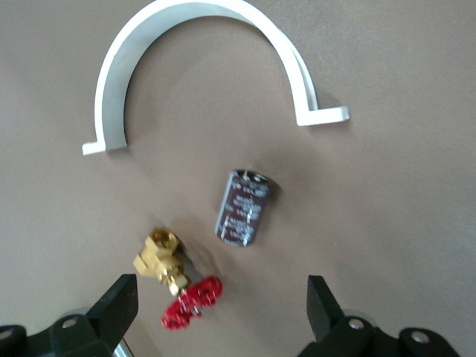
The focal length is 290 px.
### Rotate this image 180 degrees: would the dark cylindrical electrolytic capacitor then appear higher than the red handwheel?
no

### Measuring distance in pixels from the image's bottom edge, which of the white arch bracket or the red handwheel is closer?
the red handwheel

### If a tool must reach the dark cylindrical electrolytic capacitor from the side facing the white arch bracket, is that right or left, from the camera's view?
left

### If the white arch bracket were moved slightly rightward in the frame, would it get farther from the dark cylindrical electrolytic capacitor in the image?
no

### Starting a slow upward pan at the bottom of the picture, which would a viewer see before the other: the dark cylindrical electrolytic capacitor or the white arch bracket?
the dark cylindrical electrolytic capacitor

